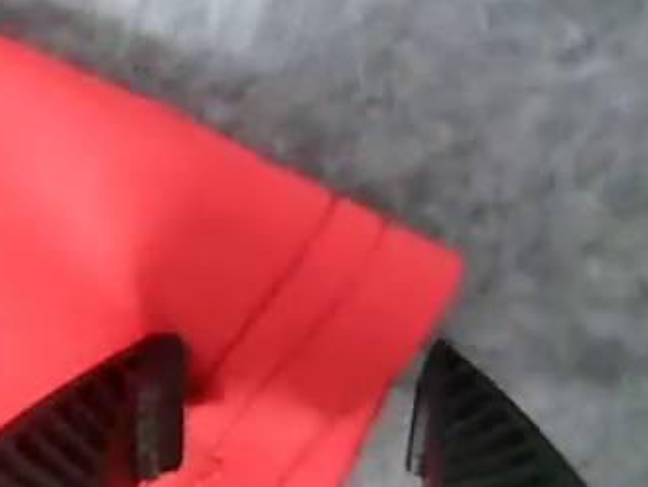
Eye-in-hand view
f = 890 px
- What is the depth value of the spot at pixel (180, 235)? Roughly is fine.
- I'd say 11 cm.
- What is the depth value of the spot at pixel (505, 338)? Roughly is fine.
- I'd say 12 cm.
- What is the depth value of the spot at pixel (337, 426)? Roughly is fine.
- I'd say 12 cm.
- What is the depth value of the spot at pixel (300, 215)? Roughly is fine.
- I'd say 11 cm.
